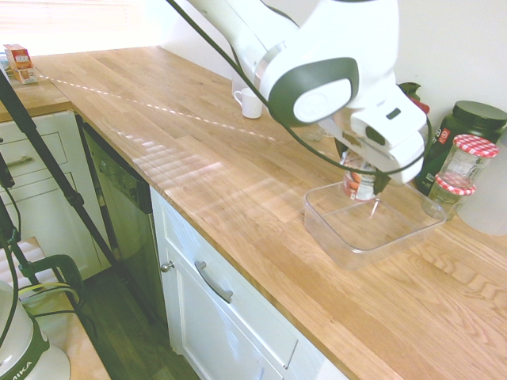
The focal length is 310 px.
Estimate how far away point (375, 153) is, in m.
0.467
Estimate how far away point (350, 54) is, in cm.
33.4
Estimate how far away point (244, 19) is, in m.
0.385
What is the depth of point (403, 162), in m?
0.417
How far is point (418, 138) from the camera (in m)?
0.412
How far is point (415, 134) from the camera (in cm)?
41.1
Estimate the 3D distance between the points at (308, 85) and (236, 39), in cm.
13.6
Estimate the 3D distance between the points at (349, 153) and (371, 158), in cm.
9.8
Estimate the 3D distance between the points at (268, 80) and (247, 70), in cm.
6.7
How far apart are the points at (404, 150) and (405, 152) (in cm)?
0.4
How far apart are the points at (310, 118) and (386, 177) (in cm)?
22.7
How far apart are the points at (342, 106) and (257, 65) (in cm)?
11.4
